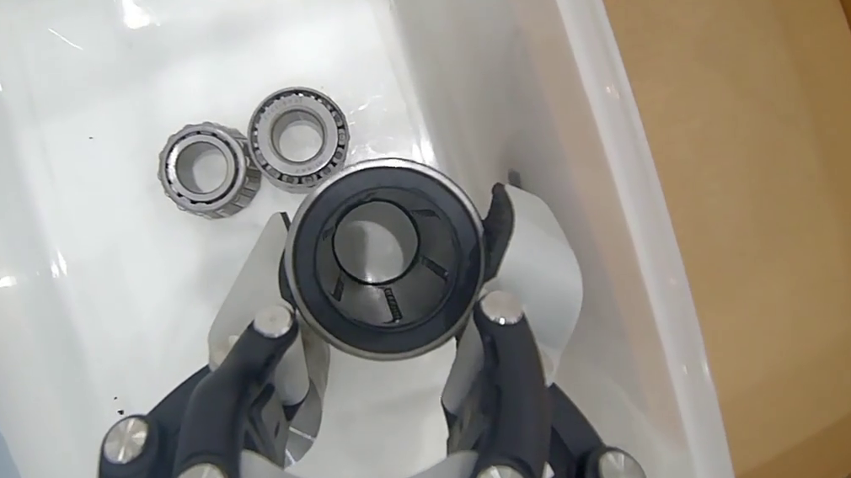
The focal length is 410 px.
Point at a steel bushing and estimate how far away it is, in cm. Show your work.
Pixel: (206, 172)
Endpoints: (188, 125), (226, 216)
Size in the image = sqrt((226 - 188)^2 + (216 - 125)^2) = 99 px
Actual size: about 3.8 cm
Distance = focal length * actual size / size in the image = 410 * 3.8 / 99 = 15.7 cm
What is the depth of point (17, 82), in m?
0.17
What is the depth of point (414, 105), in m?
0.17
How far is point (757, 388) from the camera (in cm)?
17.1
